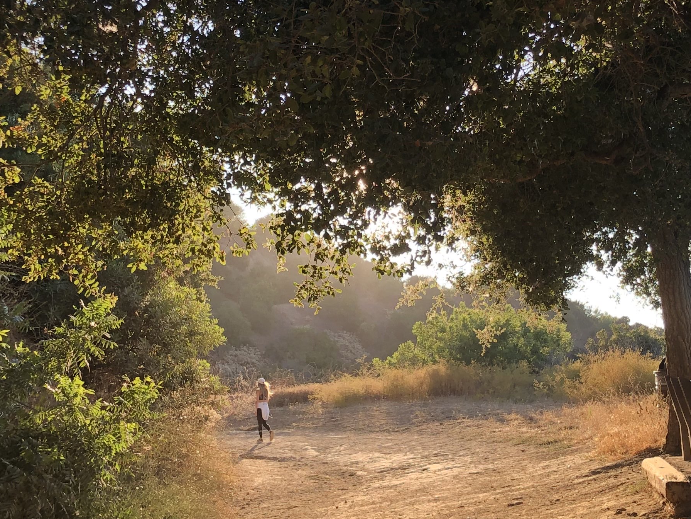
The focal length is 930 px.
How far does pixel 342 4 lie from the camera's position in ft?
20.6

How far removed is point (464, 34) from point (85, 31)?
292cm

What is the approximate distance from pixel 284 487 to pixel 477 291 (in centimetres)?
555

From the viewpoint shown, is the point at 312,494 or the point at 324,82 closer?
the point at 324,82

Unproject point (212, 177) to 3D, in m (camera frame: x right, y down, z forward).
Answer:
(-1.10, -0.70, 7.85)

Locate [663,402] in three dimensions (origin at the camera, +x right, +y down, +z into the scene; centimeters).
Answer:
(456, 202, 1326)

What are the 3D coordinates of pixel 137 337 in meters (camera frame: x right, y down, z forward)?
(-3.54, 1.29, 16.64)

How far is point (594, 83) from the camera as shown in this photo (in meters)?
9.12

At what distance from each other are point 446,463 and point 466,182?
30.3 ft

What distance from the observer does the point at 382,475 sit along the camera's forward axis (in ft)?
55.1

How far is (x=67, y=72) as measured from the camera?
7.33 m

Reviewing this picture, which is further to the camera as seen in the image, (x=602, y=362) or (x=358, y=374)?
(x=358, y=374)

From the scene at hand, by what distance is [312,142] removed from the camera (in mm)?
7664

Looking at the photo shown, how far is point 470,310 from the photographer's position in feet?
111

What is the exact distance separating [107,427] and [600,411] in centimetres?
1030

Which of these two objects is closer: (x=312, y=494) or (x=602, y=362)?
(x=312, y=494)

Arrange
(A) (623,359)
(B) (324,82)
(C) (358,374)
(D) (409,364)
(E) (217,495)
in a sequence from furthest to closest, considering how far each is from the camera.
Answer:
(C) (358,374)
(D) (409,364)
(A) (623,359)
(E) (217,495)
(B) (324,82)

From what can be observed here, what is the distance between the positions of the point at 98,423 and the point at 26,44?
5108mm

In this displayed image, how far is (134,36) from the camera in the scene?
7007 millimetres

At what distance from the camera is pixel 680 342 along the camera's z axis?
11407mm

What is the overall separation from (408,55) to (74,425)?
591 centimetres

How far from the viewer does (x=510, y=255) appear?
11.1 meters

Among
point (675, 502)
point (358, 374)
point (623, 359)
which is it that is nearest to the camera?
point (675, 502)
